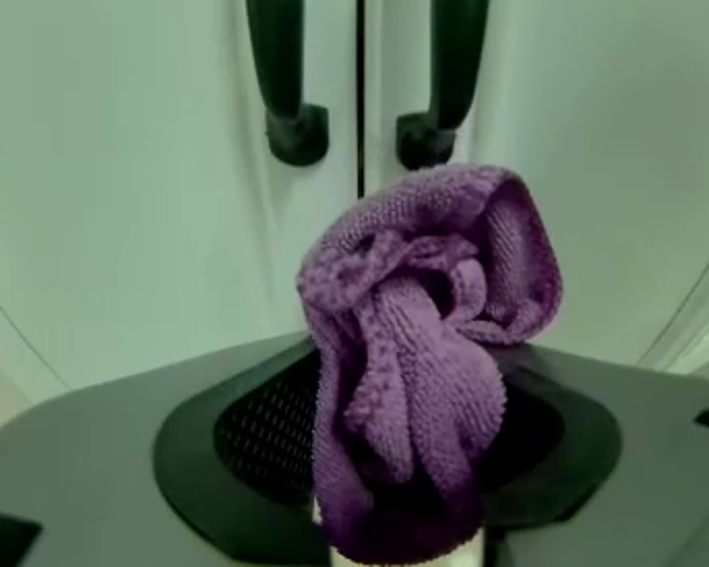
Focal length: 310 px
1. From this vantage point, how far off is point (639,34) (centimetres)? Round it. Tell me briefly.
Somewhere near 6 centimeters.
2. Would point (610,336) be farther from the viewpoint than point (526,363)?
Yes
3. Depth estimate for point (207,334), please. I need it in centimetres. Round it. Tell me briefly.
That's 16 centimeters.
